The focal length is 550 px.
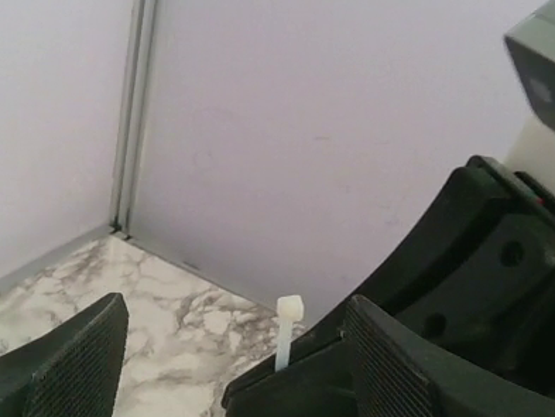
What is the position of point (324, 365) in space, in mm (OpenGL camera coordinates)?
(16, -55, -191)

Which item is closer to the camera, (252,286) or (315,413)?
(315,413)

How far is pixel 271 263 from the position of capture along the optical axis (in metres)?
0.911

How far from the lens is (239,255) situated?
0.930 m

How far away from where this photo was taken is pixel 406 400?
0.320 feet

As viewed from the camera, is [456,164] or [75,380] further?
[456,164]

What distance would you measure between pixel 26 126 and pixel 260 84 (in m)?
0.334

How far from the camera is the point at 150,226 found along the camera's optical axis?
0.989 m

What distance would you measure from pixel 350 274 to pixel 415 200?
0.158 m

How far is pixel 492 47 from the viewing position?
0.693 metres

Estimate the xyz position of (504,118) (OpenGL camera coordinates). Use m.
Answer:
(0.282, 0.112, -0.711)

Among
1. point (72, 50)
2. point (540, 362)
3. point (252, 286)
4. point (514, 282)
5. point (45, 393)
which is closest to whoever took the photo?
point (45, 393)

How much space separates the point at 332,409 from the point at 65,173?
73.3 centimetres

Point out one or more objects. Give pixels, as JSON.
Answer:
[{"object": "little white zip tie", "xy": [284, 331]}]

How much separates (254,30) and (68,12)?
0.255 meters

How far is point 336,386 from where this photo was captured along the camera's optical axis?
197 millimetres

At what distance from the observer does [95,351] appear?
11.6cm

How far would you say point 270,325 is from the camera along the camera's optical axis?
2.651 ft
